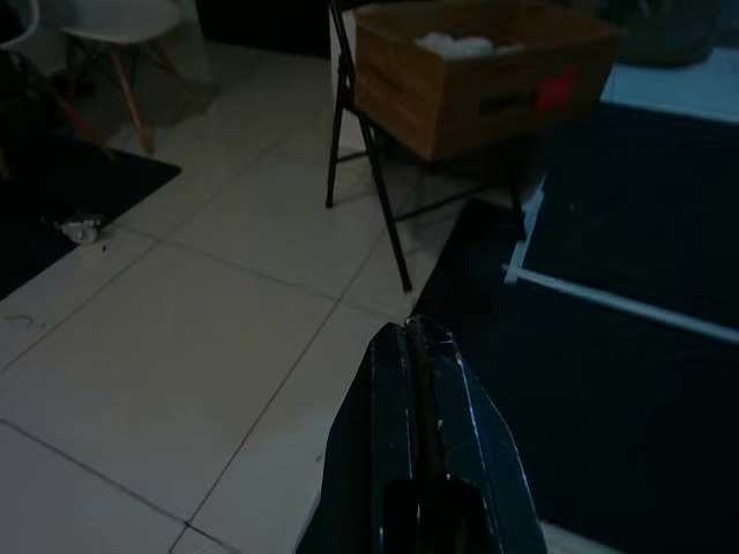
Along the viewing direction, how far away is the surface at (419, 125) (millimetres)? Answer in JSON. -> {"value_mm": 882}
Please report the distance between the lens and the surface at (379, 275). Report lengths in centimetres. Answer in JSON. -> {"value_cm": 125.2}
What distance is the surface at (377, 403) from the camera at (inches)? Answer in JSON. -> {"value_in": 2.9}
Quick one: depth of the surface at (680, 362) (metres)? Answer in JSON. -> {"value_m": 1.056}
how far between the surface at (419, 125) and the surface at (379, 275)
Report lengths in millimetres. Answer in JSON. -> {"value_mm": 470}
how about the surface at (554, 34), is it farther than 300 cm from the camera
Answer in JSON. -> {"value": false}
